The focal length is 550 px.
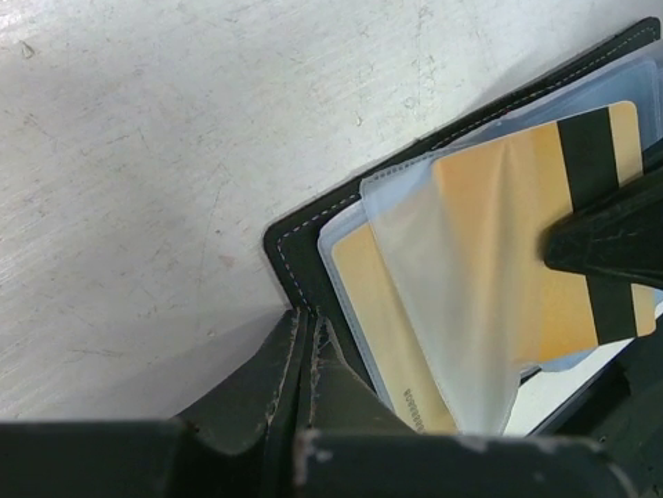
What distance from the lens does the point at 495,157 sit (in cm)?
15.0

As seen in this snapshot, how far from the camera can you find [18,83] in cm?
10.7

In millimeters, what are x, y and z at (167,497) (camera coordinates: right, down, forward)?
(-11, 17, 36)

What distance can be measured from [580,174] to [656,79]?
5.7 centimetres

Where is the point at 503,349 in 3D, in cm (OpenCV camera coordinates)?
(5.3, 3.1, 16.8)

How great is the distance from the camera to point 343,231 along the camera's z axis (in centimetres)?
14.7

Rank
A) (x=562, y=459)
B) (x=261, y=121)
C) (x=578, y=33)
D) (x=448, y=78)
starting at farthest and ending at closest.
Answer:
1. (x=578, y=33)
2. (x=448, y=78)
3. (x=261, y=121)
4. (x=562, y=459)

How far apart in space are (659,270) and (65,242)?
0.505 ft

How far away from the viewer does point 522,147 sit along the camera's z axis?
15.0 centimetres

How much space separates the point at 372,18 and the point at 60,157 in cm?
8.3

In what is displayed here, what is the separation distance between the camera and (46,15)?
0.11 meters

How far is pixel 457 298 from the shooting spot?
6.29 inches

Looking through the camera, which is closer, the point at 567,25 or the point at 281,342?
the point at 281,342

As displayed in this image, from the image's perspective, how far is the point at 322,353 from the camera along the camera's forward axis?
0.11 metres

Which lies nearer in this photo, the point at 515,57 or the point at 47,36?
the point at 47,36

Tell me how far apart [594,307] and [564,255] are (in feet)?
0.08

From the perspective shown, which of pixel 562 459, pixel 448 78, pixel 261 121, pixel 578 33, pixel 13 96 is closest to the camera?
pixel 562 459

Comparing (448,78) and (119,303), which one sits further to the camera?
(448,78)

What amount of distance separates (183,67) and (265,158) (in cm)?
2.9

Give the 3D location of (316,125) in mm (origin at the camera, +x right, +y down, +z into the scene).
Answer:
(-4, -32, 141)

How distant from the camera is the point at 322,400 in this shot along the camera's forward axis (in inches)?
3.41

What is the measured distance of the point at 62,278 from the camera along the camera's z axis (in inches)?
4.72

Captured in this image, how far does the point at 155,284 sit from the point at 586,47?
0.507 feet
